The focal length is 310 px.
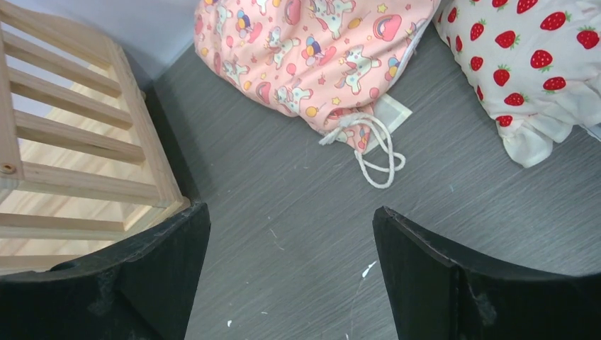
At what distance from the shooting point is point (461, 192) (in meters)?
0.364

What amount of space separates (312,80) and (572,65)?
25.4cm

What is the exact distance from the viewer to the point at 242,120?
533 millimetres

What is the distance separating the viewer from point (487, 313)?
6.2cm

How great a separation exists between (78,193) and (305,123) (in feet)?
1.006

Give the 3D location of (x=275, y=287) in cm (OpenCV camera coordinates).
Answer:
(-3.1, 16.6, 44.5)

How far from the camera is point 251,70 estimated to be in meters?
0.457

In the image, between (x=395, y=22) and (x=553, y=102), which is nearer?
(x=553, y=102)

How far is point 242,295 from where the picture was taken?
1.529ft

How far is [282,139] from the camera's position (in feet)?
1.608

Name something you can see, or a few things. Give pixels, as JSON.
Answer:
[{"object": "looped cream cord", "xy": [375, 152]}]

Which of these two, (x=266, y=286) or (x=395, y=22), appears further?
(x=266, y=286)

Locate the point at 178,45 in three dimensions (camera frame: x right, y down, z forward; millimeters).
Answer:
(-252, -274, 650)

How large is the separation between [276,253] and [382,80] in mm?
282

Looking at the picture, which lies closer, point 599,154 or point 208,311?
point 599,154

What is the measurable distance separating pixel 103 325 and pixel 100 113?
16.99 inches

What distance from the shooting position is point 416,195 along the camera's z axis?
0.385 metres

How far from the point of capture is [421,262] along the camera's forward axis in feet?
0.303
